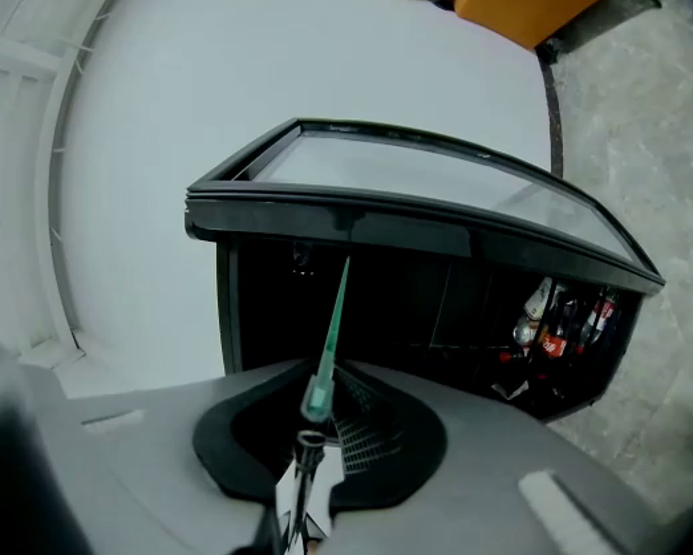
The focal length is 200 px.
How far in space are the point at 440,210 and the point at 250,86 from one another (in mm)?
701

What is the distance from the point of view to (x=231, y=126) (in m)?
0.462

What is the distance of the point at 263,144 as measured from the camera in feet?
0.810

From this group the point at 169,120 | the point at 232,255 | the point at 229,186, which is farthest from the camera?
the point at 169,120

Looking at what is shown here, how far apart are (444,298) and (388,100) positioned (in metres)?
0.588

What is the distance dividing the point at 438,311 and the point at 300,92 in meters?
0.755

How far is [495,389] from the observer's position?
0.431 meters

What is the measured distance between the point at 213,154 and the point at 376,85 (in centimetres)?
53.9

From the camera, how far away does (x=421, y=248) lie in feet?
0.551

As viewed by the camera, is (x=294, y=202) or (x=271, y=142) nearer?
(x=294, y=202)

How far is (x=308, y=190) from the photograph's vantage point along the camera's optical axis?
0.145 meters

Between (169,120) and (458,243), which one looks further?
(169,120)

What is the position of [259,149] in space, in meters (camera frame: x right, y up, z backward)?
(-0.120, 0.179, -0.234)

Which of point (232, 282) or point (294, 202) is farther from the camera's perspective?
point (232, 282)

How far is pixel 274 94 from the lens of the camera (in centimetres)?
43.9

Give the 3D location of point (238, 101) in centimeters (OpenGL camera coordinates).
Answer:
(-32.5, 54.3, -43.7)

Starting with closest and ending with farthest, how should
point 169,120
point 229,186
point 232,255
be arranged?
point 229,186
point 232,255
point 169,120

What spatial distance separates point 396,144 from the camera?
14.97 inches

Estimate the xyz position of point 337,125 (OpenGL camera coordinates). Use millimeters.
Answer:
(-14, 333, -373)

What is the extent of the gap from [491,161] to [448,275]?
1.029ft

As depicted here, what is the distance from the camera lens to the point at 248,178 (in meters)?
0.208

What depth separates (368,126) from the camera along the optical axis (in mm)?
373

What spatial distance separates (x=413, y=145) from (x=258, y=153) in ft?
1.089
